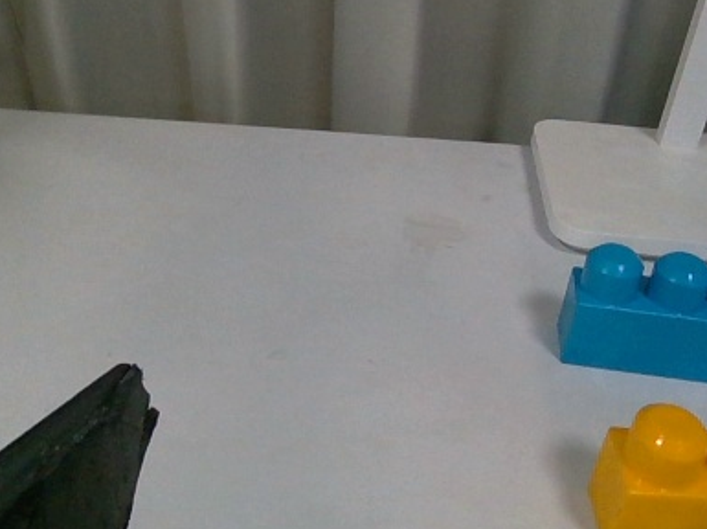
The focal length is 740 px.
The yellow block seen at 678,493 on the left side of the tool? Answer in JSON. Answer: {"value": false}
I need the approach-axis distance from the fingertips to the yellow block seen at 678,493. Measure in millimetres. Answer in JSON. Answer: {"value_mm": 100}
